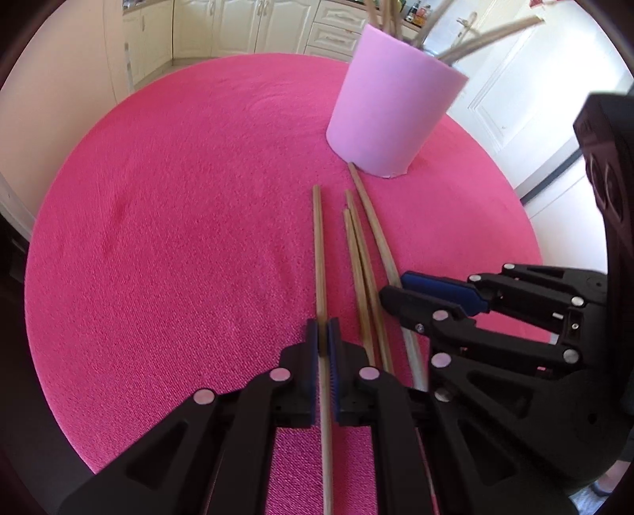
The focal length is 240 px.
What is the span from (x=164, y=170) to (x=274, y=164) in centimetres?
8.2

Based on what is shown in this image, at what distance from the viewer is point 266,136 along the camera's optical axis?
17.5cm

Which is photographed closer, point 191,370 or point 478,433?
point 478,433

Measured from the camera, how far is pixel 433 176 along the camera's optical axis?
213mm

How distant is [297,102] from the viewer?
0.682 feet

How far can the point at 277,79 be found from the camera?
222 mm

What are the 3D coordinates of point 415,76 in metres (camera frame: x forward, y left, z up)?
(0.105, -0.056, 0.112)

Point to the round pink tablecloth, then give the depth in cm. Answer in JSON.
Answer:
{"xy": [159, 238], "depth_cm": 12.1}

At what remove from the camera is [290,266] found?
0.451 feet

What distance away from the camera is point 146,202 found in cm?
12.7

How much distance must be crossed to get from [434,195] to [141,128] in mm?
276

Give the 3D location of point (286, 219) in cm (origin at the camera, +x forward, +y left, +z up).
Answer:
(14.9, 2.1, 2.8)

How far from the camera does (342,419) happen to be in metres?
0.068

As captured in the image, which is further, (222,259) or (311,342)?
(222,259)

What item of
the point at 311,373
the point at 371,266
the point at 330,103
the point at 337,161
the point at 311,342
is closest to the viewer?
the point at 311,373

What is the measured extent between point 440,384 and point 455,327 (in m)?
0.028

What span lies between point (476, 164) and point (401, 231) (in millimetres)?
213

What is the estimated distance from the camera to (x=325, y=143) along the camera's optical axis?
189mm

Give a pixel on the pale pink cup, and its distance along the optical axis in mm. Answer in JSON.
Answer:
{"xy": [390, 103], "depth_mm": 128}
